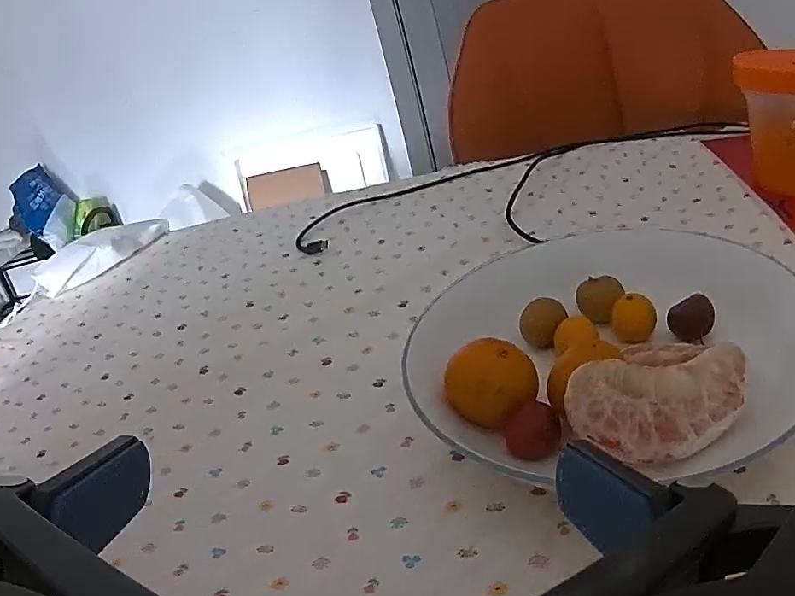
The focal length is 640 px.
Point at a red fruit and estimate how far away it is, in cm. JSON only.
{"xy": [533, 433], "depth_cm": 25.5}
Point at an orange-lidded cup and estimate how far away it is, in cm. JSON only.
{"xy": [793, 90], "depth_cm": 38.1}
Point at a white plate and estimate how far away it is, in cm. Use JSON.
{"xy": [769, 309], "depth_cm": 27.3}
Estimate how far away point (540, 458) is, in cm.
25.5
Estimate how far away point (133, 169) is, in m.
2.029
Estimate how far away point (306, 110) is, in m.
1.887
